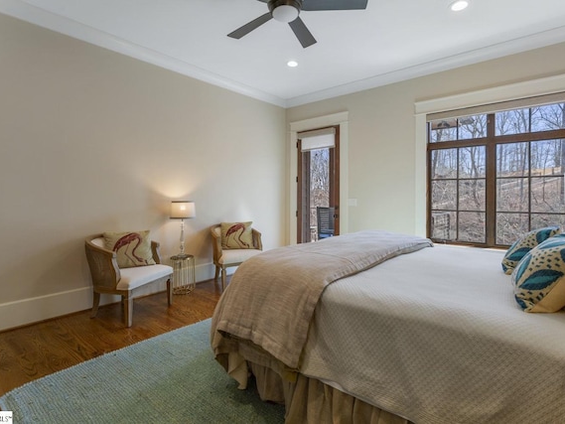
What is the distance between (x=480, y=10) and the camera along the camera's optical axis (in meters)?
2.61

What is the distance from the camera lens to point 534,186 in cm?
316

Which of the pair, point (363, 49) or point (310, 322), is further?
point (363, 49)

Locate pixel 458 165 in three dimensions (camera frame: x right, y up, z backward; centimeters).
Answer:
(222, 59, -363)

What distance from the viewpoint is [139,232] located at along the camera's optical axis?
3277 millimetres

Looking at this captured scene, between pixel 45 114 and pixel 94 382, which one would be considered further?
pixel 45 114

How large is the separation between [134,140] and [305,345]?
3.15 metres

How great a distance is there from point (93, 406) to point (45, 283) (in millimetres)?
1777

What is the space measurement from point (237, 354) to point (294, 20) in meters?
2.53

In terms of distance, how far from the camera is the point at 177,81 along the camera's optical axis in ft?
12.6

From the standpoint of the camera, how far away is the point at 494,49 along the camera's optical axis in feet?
10.6

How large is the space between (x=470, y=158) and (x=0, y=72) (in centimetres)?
490

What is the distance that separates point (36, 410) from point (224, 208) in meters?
3.07

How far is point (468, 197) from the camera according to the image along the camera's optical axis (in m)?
3.57

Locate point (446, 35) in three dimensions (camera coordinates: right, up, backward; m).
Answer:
(1.73, 1.86, -3.04)

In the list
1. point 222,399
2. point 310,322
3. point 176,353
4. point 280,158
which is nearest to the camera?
point 310,322

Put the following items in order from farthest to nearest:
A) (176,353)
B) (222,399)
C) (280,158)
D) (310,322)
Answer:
(280,158) > (176,353) > (222,399) > (310,322)

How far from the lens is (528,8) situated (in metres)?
2.57

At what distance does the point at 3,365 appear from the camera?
2106 mm

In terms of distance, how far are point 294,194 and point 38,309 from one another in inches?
145

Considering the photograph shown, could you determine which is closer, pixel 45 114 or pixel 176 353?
pixel 176 353

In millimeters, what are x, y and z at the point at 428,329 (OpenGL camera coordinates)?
(562, -450, -1110)

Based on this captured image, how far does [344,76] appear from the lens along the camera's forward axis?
415cm
